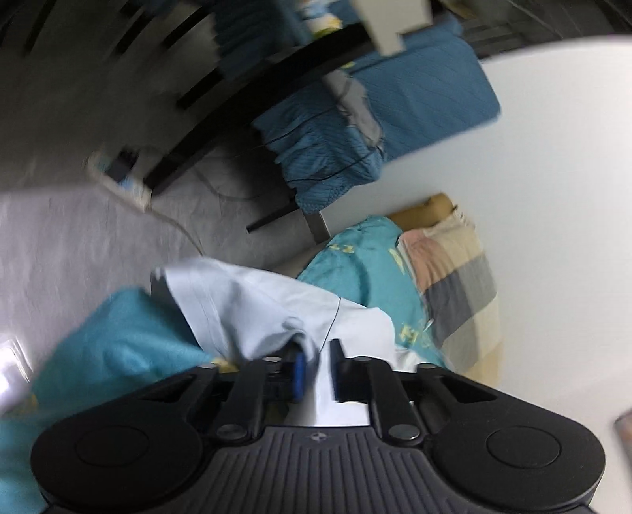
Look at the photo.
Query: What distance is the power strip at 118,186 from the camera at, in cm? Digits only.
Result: 49.4
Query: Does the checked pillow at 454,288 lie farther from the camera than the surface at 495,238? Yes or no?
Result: no
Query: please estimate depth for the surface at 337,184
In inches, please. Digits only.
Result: 29.1
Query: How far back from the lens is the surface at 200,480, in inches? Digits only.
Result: 1.7
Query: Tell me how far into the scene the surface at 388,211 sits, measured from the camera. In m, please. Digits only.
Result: 1.093
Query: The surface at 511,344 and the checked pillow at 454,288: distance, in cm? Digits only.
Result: 55.7
